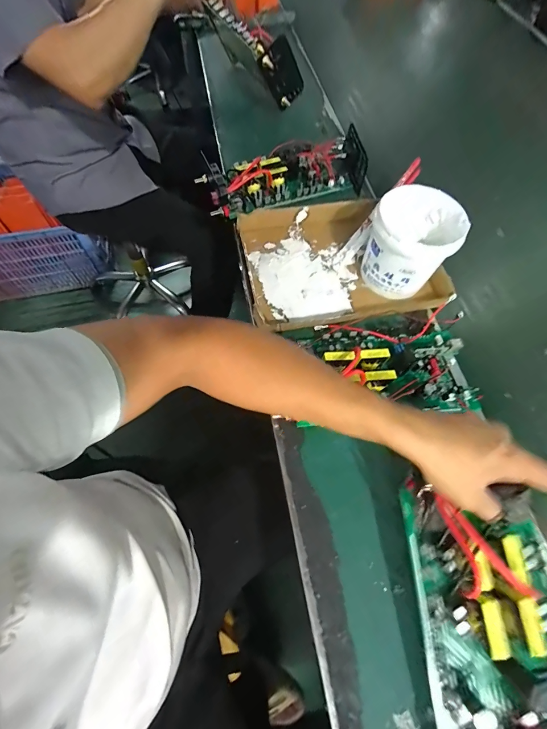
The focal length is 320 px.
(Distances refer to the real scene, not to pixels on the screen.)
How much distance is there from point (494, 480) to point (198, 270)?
0.981 meters

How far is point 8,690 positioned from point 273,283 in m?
0.489

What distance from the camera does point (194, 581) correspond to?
1.492 feet

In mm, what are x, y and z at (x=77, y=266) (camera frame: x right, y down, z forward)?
(-794, -401, 1289)

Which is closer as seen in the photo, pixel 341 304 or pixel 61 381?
pixel 61 381

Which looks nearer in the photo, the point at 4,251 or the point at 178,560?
the point at 178,560

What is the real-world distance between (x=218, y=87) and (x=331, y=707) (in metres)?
1.132

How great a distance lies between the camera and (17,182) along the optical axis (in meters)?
1.239

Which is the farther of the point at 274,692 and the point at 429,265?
the point at 274,692

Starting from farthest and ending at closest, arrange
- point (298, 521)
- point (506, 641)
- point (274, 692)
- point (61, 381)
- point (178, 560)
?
point (274, 692) > point (178, 560) > point (298, 521) > point (506, 641) > point (61, 381)

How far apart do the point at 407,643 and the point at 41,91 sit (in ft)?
3.348

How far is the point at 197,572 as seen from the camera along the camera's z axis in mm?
475

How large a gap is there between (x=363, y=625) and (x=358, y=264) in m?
0.501

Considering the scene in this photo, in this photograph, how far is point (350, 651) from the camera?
329 mm

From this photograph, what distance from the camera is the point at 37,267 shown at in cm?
123.7

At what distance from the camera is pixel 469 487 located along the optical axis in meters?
0.275

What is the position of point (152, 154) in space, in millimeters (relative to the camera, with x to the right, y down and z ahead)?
(-354, -615, 929)

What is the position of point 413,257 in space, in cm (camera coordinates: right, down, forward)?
(19.3, -14.8, 44.1)

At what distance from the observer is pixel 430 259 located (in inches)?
17.50

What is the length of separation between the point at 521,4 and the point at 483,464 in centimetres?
182.9

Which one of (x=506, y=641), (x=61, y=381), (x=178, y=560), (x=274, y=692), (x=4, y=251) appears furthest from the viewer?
(x=4, y=251)

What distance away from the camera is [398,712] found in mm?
310

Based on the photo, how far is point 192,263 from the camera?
1.042m
